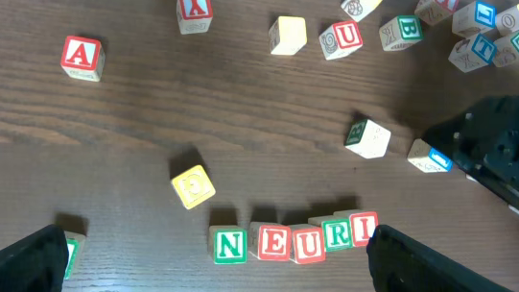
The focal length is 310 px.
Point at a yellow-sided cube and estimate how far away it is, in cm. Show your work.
Location: (192, 184)
Edge pixels: (178, 195), (208, 178)
Apparent size = sqrt((208 - 178)**2 + (195 - 178)**2) = 34 px
Physical size ~ 3.1 cm
Distance = focal length * physical size / apparent size = 310 * 3.1 / 34 = 28.3 cm
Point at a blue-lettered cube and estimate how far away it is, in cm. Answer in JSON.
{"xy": [425, 157], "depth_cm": 33.6}
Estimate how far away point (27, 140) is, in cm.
28.6
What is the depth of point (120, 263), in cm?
28.5
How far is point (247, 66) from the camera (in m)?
0.340
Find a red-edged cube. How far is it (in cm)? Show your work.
Location: (83, 57)
Edge pixels: (79, 78), (87, 38)
Apparent size = sqrt((87 - 79)**2 + (78 - 38)**2) = 41 px
Physical size ~ 3.7 cm
Distance = focal length * physical size / apparent size = 310 * 3.7 / 41 = 28.0 cm
